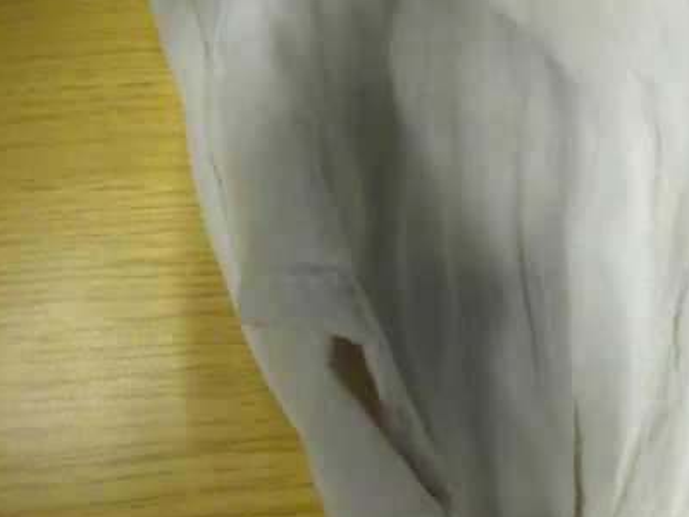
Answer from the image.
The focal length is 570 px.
From where the picture was taken, the trousers at pixel [565, 186] is about 13.6 cm away.
The segment joining pixel [204, 267] and the trousers at pixel [565, 186] has a length of 9.2 cm.
In the real scene, pixel [266, 462] and pixel [88, 435] are separated by 4.0 cm, point to point.
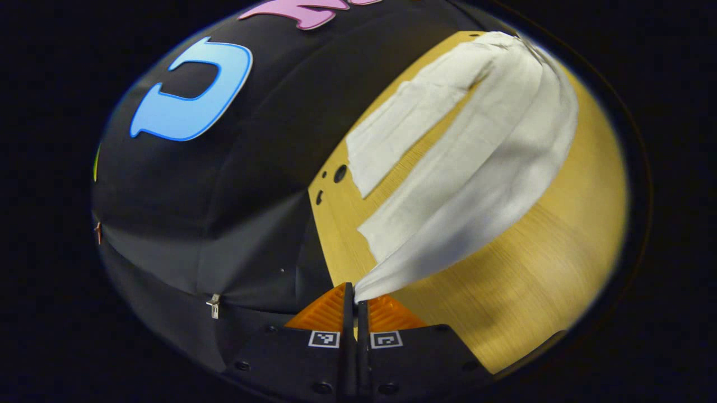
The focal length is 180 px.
From where the picture was taken, the black cloth wall at pixel [224, 184] is about 40.0 cm away.
The segment joining pixel [275, 78] and the black cloth wall at pixel [224, 184] has a length of 34.7 cm.
In the real scene, pixel [311, 287] and pixel [391, 74] are separated by 88.8 cm, point to point.
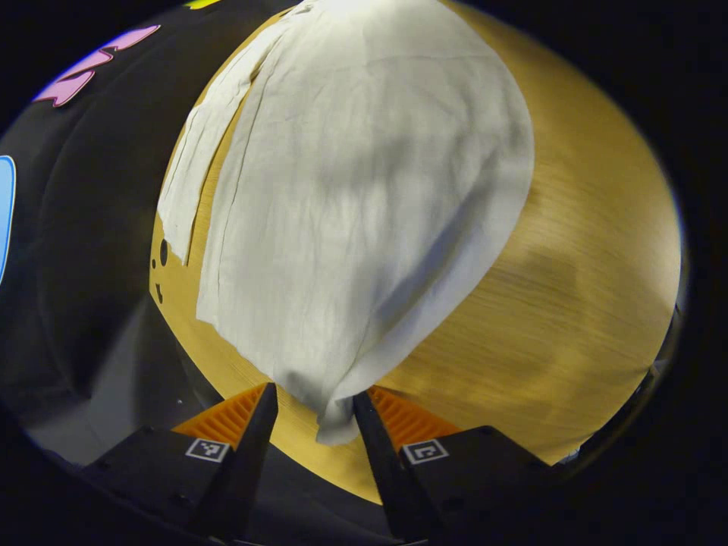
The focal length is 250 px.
From where the picture was taken, pixel [261, 366] is about 18.0 cm away.
The segment joining pixel [261, 366] and pixel [370, 384] has a length of 11.2 cm.
In the real scene, pixel [311, 349] and pixel [137, 269] are separated by 55.7 cm, point to point.
